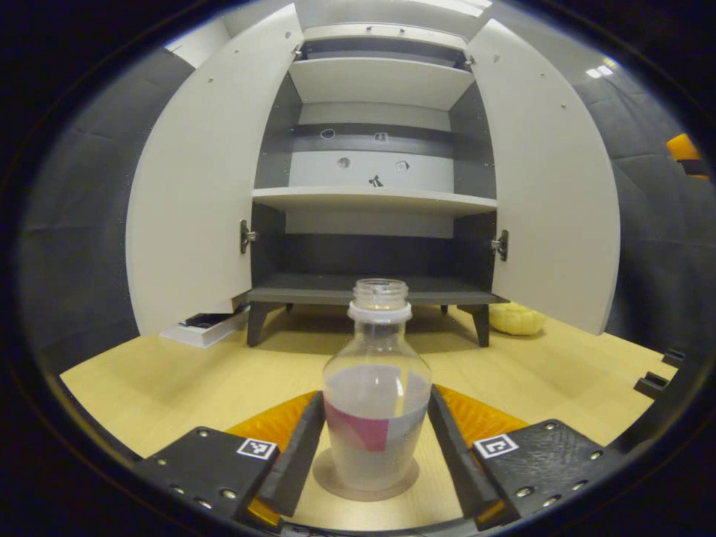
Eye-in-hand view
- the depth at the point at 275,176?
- I'd estimate 543mm.
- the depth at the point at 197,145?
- I'd estimate 213mm.
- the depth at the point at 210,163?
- I'd estimate 255mm.
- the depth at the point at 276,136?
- I'd estimate 484mm.
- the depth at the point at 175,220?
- I'd estimate 211mm.
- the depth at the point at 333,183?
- I'd estimate 670mm.
